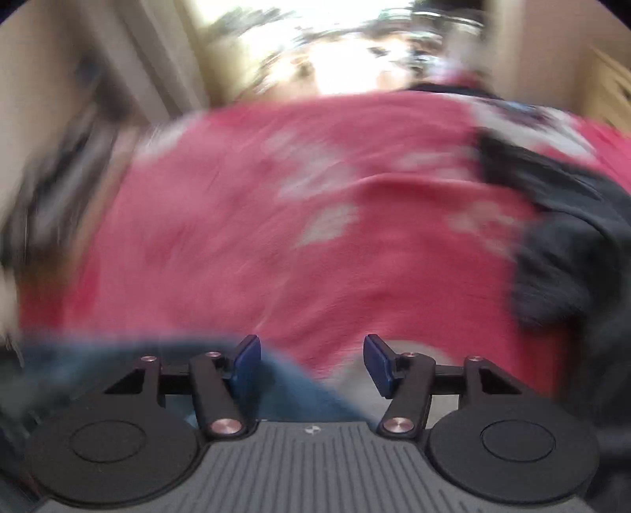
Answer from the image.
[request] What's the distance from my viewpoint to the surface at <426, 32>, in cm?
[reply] 116 cm or so.
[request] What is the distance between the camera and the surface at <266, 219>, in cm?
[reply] Somewhere near 26 cm.
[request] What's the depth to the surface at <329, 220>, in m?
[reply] Maybe 0.25 m.
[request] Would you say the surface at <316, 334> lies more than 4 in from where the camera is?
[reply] Yep
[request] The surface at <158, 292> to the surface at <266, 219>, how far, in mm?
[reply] About 120 mm.
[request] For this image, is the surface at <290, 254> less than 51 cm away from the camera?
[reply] Yep
